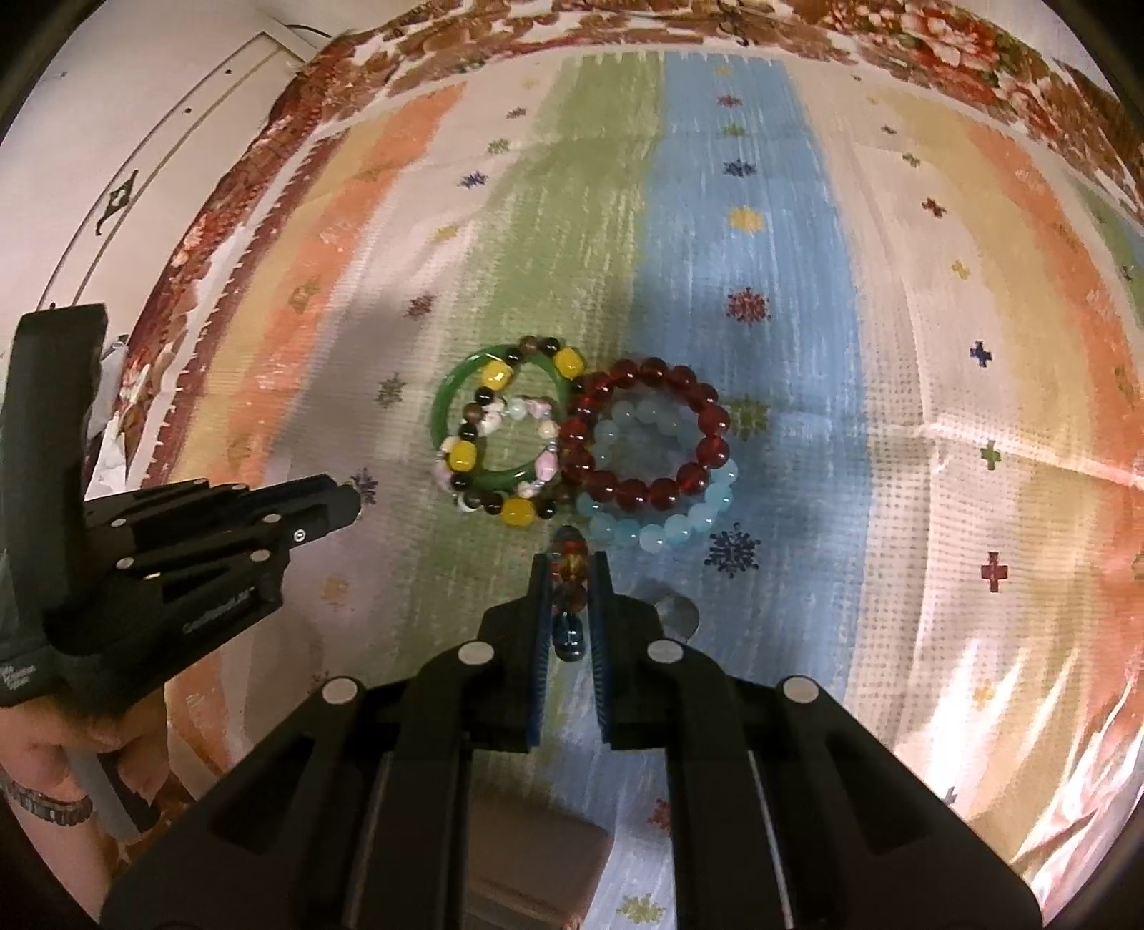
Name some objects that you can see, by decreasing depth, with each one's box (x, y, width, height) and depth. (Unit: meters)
- green jade bangle: [430, 345, 140, 149], 0.201 m
- red bead bracelet: [559, 357, 171, 155], 0.194 m

